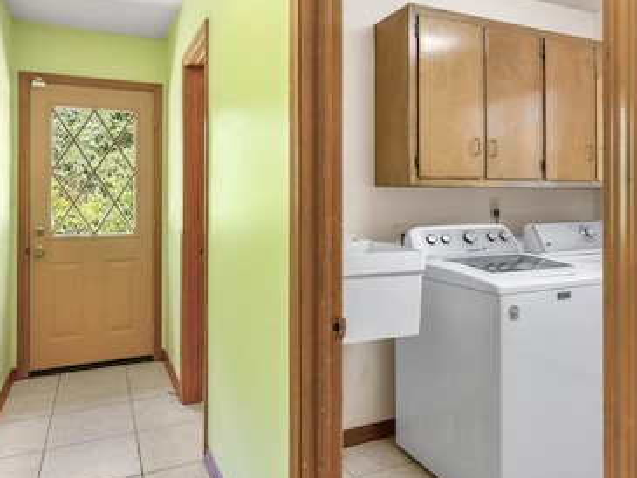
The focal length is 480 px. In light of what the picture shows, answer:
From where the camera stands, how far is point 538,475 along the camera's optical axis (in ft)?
6.47

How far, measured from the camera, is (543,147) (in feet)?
8.64

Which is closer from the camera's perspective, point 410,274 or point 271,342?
point 271,342

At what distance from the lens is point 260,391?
165cm

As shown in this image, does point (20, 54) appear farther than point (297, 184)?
Yes

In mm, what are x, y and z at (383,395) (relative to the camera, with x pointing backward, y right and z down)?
(-2673, 346, 818)

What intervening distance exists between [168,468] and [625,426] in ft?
7.57

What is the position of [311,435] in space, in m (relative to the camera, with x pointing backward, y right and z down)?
(-1.35, -0.02, 0.52)

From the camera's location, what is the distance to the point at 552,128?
265cm

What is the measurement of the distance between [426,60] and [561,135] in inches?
38.7

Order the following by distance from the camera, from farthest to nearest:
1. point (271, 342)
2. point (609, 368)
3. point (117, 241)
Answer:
point (117, 241), point (271, 342), point (609, 368)

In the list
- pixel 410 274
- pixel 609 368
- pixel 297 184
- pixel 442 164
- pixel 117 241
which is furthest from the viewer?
pixel 117 241

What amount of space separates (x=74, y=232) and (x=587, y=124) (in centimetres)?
347

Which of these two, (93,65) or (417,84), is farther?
(93,65)

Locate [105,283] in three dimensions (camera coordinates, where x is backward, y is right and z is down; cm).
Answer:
(-362, -157, 31)

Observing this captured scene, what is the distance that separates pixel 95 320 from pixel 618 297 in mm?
3704

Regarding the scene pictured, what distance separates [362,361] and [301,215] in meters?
1.52

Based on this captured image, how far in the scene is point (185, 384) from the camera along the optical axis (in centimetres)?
305

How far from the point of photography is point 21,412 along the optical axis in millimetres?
2947

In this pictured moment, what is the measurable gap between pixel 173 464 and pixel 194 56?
2.08 meters

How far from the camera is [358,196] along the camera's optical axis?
253cm

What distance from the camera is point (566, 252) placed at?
107 inches

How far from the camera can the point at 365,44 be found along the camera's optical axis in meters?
2.48
